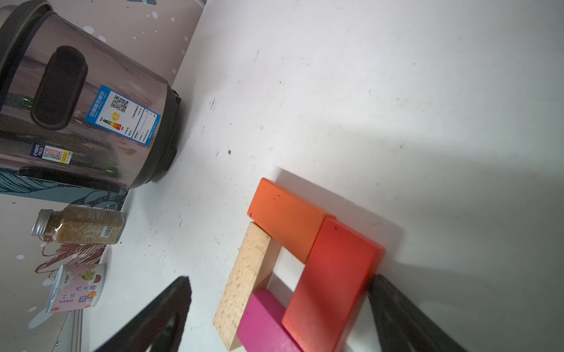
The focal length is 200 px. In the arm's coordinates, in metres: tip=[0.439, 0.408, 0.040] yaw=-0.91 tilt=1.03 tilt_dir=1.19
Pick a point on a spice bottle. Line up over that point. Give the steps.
Spice bottle: at (79, 226)
Spot straight below the gripper: (301, 283)
Error right in the picture ≈ -0.432 m
Error up in the picture ≈ 0.056 m
Picture right, in the arm's axes = (cos(yaw), sin(yaw)) = (cos(-0.91), sin(-0.91)) = (0.614, -0.790)
Picture up, in the arm's axes = (-sin(yaw), cos(yaw)) = (0.790, 0.614)
Move = error right · picture right + error up · picture up = -0.432 · (0.614, -0.790) + 0.056 · (0.790, 0.614) = (-0.221, 0.376) m
Target = tip + move = (0.439, 0.408) + (-0.221, 0.376) = (0.218, 0.784) m
Distance to move = √((-0.221)² + 0.376²) = 0.436 m
Lined up already (within 0.02 m)? 0.436 ≥ 0.02, so no
